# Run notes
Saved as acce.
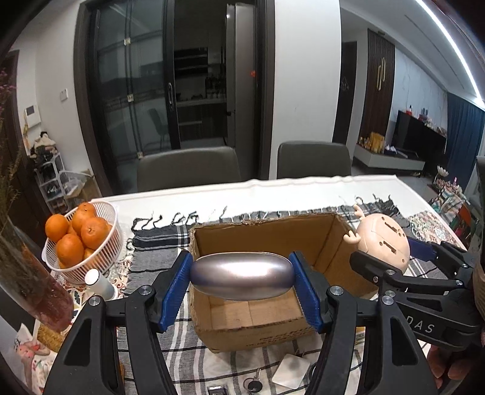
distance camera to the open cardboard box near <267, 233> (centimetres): 26.8
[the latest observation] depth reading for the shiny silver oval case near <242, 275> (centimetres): 9.5
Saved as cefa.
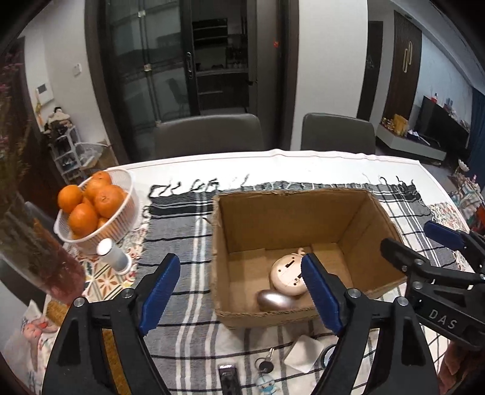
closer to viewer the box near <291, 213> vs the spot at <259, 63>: box near <291, 213>
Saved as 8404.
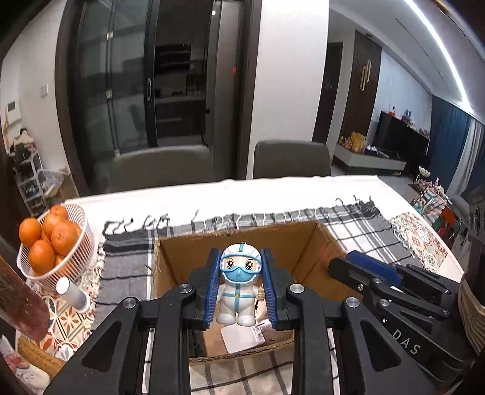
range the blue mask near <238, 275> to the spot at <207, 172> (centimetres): 53.3
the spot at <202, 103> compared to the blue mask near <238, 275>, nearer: blue mask near <238, 275>
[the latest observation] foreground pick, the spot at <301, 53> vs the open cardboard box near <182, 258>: open cardboard box near <182, 258>
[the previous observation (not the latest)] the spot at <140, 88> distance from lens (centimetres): 109.7
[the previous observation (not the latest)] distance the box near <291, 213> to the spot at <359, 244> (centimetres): 13.9
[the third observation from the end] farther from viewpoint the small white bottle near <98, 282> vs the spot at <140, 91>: spot at <140, 91>
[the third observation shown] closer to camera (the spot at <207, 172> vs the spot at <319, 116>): spot at <207, 172>
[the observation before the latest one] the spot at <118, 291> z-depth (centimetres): 27.7
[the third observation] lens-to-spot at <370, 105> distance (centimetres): 211.2
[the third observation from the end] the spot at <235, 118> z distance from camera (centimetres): 146.3
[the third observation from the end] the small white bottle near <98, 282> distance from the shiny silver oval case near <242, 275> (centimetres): 31.8
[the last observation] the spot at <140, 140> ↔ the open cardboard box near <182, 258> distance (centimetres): 138.5
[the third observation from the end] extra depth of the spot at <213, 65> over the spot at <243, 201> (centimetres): 206.5
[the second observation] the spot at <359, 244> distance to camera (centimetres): 26.3
